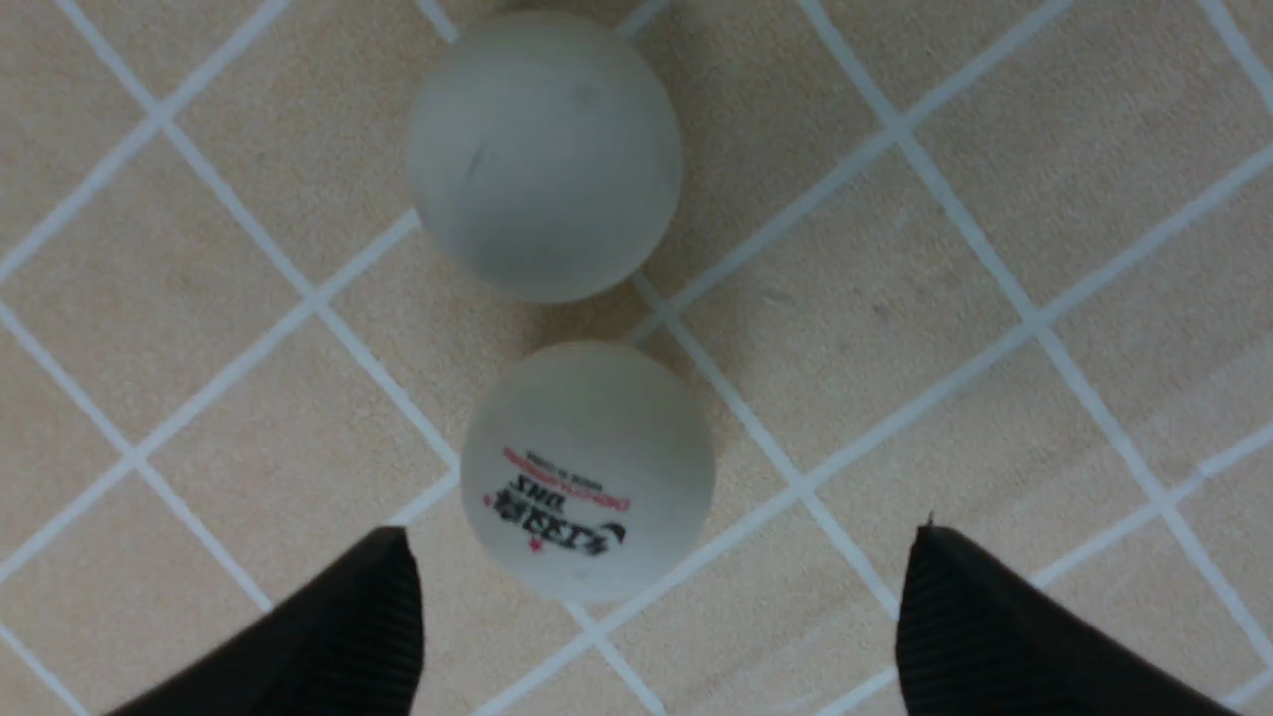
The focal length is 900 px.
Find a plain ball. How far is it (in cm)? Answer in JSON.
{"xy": [546, 154], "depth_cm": 11.2}
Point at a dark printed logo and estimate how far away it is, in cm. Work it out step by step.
Position in the image: (547, 515)
Edge pixels: (495, 495), (604, 552)
Apparent size = √((604 - 495)² + (552 - 495)²) = 123 px
True size ≈ 1.7 cm
Depth = focal length × true size / apparent size = 900 × 1.7 / 123 = 12.4 cm
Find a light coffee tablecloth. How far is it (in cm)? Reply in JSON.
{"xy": [996, 198], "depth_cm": 14.6}
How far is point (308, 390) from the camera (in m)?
0.160
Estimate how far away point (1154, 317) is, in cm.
14.9
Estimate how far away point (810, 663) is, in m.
0.166
